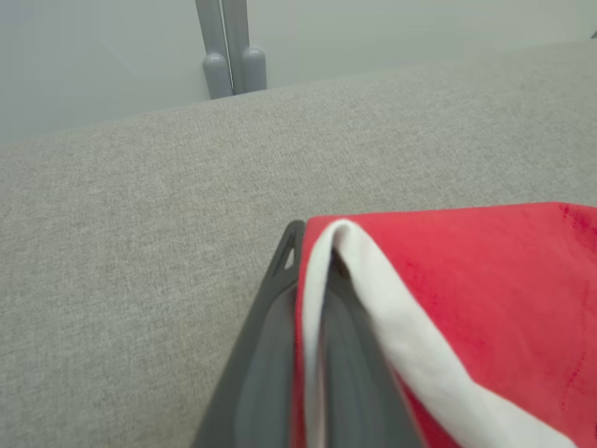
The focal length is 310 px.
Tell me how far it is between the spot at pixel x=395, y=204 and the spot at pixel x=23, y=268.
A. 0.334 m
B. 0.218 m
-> B
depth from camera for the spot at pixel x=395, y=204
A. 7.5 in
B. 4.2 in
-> A
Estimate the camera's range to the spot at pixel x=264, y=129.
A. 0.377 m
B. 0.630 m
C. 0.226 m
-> C
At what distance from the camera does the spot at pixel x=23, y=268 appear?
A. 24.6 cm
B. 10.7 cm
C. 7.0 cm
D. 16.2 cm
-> D
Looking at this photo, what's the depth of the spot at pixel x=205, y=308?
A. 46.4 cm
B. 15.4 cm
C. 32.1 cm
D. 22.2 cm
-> B
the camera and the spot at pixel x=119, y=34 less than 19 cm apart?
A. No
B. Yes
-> A
